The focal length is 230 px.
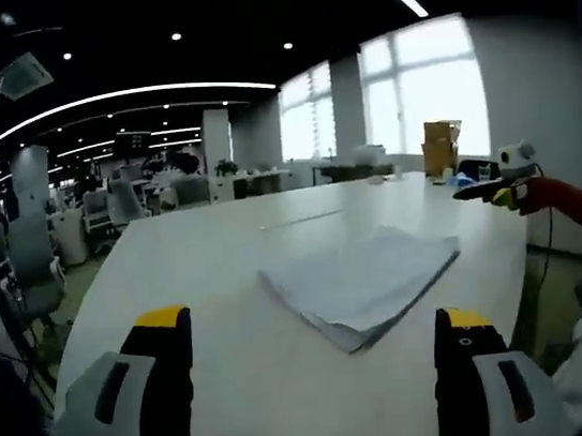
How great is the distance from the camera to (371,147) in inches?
100.60

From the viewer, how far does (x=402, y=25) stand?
1.859 m

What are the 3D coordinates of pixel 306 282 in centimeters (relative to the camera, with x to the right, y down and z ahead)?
(2.2, 9.7, 32.9)

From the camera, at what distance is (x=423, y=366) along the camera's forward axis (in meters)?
0.142

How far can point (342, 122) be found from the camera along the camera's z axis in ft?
10.726

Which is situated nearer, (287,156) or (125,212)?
(125,212)

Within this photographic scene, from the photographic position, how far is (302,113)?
4097 millimetres

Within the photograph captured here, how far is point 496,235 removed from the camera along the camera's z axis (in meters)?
0.350

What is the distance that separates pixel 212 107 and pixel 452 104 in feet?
18.943

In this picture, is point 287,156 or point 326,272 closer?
point 326,272

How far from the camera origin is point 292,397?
0.140 m

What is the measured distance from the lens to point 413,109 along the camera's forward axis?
2242 mm

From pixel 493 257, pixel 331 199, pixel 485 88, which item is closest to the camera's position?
pixel 493 257

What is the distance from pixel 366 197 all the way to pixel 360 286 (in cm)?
68.4

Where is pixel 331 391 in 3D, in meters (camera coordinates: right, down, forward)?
(0.030, 0.143, 0.142)

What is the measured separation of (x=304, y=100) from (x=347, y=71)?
1.234m

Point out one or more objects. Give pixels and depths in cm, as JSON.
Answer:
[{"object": "cardboard box", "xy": [441, 147], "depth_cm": 139.1}]

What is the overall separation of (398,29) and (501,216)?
9.916 ft
